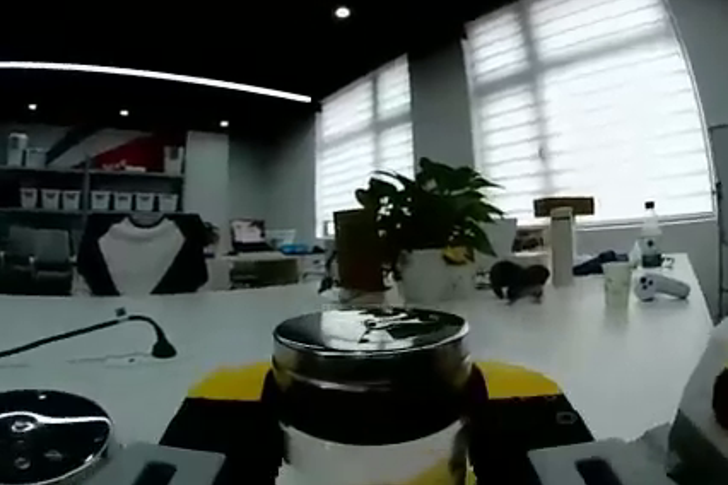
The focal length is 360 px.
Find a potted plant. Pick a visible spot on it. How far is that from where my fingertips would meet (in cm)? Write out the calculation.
Where the fingertips would meet: at (370, 345), depth ≈ 12.4 cm
Potted plant: at (428, 216), depth ≈ 90.2 cm
Forward = object depth − fingertip depth = 90.2 − 12.4 = 77.8 cm
Right of the fingertips ≈ 13.1 cm
Down from the fingertips ≈ -2.8 cm
Distance = √(forward² + right² + down²) = √(77.8² + 13.1² + (-2.8)²) = 78.9 cm
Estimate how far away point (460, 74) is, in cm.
280.7
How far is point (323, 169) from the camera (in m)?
4.454
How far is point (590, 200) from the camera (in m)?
1.548
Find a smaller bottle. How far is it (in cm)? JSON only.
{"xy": [651, 233], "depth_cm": 78.7}
